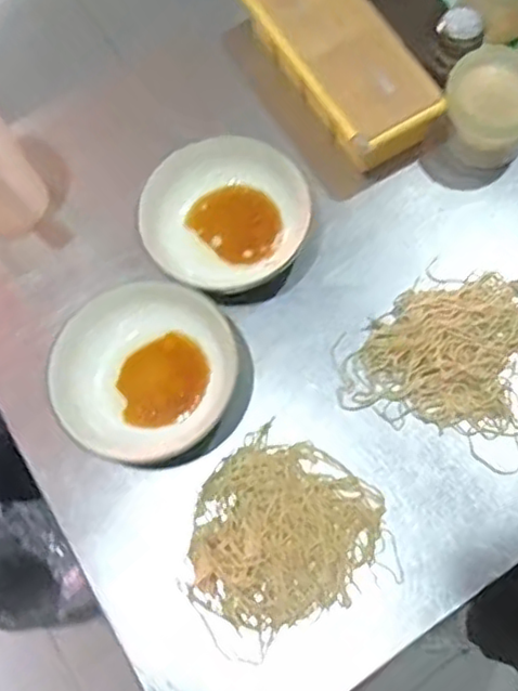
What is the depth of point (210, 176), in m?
0.68
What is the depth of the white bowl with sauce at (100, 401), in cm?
65.0
